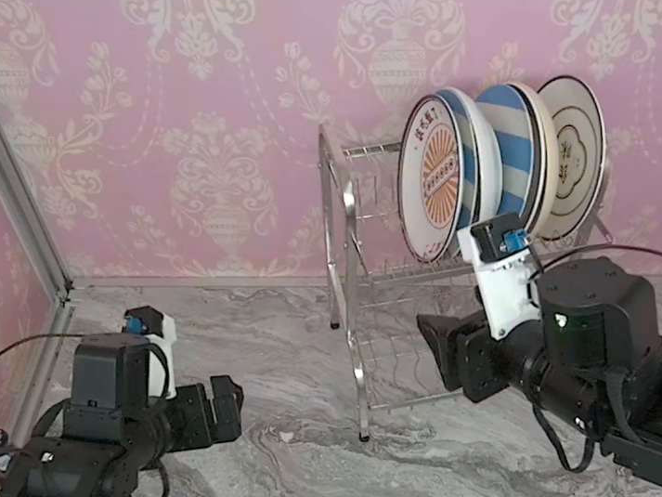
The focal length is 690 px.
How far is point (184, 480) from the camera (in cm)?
98.9
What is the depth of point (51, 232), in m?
1.195
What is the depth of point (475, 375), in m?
0.560
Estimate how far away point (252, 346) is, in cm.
115.1
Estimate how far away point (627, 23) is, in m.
0.911
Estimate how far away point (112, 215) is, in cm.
116.7
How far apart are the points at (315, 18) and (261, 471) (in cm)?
62.6
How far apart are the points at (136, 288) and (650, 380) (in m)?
0.984
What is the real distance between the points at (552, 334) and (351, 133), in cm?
67.5
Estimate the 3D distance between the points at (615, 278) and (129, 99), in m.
0.808
